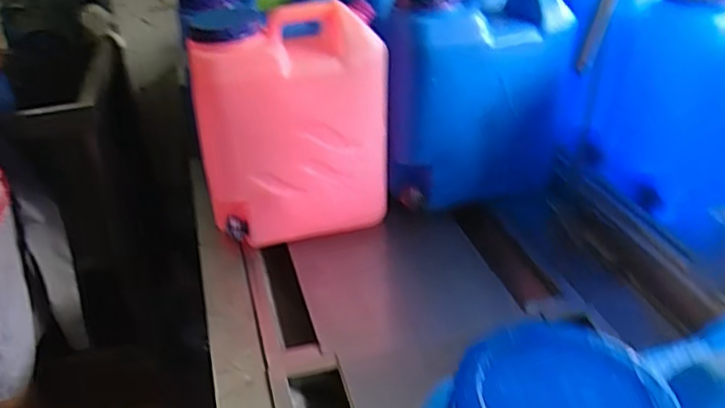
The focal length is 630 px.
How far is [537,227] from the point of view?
1.191 m

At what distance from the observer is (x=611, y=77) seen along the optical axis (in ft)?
3.730

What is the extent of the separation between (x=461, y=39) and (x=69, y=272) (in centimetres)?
91.5

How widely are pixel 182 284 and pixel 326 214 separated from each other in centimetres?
39.5

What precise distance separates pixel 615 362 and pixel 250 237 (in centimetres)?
82.7

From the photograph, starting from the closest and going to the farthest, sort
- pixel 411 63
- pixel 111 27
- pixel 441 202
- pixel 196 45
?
pixel 196 45, pixel 411 63, pixel 441 202, pixel 111 27

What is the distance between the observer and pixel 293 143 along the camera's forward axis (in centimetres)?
106.2

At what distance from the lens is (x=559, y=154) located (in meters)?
1.180

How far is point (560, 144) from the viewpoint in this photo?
1.177 meters

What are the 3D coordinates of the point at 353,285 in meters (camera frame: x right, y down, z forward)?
(-0.017, 0.138, 1.083)

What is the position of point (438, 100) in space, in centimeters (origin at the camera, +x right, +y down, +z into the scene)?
(13.1, -18.1, 112.4)

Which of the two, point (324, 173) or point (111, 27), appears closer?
point (324, 173)

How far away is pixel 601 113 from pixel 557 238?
0.234 m

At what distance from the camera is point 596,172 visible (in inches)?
46.69

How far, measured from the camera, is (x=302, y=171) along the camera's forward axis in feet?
3.582

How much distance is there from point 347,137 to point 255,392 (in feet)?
1.500

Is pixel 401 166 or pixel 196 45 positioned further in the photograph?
pixel 401 166

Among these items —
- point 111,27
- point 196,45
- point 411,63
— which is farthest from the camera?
point 111,27

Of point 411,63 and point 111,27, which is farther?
point 111,27

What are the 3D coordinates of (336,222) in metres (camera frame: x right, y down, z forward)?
(-0.048, 0.033, 1.151)

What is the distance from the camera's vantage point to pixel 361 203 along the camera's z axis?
116.3cm

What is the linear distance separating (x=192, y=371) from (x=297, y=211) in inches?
22.47

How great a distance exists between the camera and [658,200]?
45.55 inches
